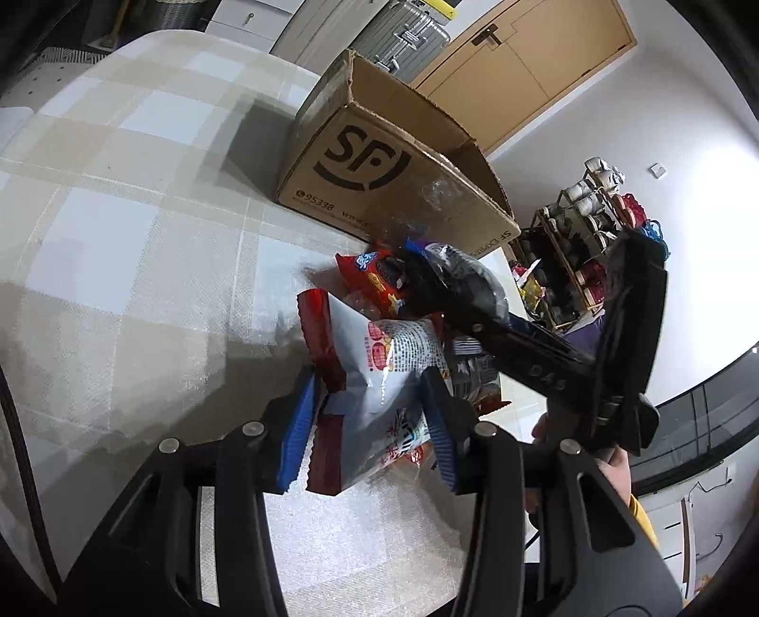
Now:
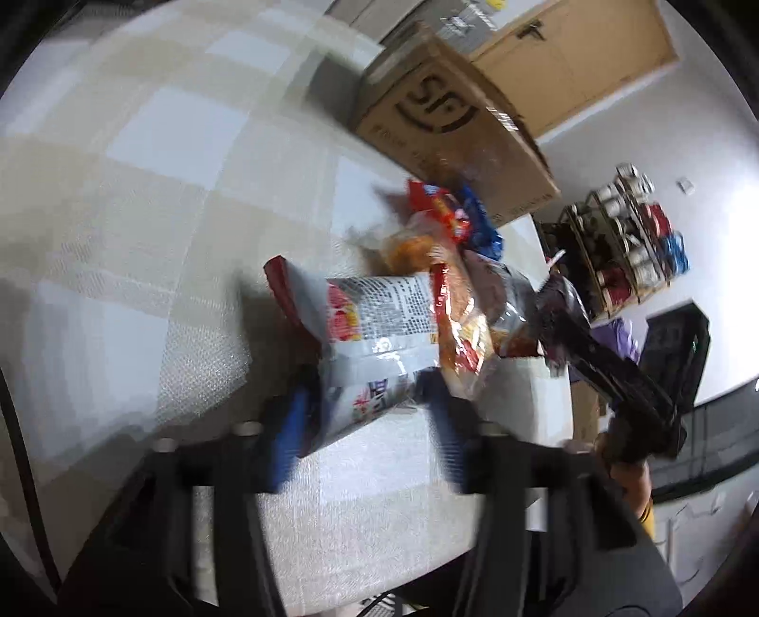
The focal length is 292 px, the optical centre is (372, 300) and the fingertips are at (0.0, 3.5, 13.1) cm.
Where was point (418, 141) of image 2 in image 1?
[347, 201]
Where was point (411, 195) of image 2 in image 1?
[341, 274]
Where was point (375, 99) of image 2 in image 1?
[294, 161]
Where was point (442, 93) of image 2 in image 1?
[365, 145]
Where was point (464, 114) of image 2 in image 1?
[395, 165]
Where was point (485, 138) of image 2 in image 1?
[425, 186]
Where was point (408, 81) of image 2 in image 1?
[323, 137]
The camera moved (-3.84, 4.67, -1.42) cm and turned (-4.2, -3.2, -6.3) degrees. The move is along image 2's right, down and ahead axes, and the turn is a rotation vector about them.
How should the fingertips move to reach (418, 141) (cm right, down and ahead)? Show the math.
Same point in image 1: (347, 201)
Lens distortion: too large to triangulate
Depth ~ 23.3 cm
Right of the camera ~ 4.1 cm
Down from the camera ~ -14.4 cm
From the fingertips = (right, down, depth) - fingertips = (4.1, -14.4, 23.3) - (0.0, 3.5, 13.1) = (4.1, -17.9, 10.2) cm
Between the fingers? no
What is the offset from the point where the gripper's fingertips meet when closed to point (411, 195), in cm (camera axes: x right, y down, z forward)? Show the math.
Same point in image 1: (341, 274)
Lens distortion: too large to triangulate
Depth ~ 22.4 cm
Right of the camera ~ 3.2 cm
Down from the camera ~ -8.5 cm
From the fingertips = (right, down, depth) - fingertips = (3.2, -8.5, 22.4) - (0.0, 3.5, 13.1) = (3.2, -12.0, 9.3) cm
Between the fingers? no
